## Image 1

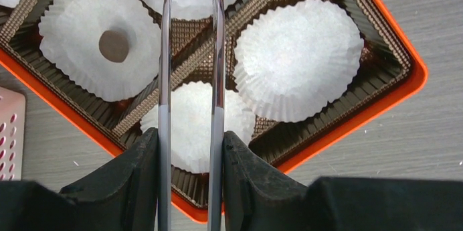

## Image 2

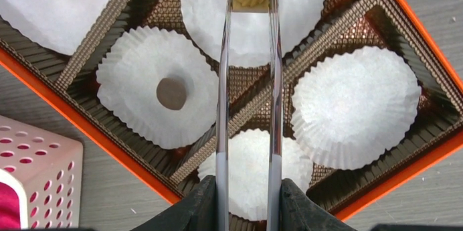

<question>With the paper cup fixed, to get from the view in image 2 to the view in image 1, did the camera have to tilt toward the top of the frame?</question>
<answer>no</answer>
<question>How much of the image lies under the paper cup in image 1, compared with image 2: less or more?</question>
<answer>more</answer>
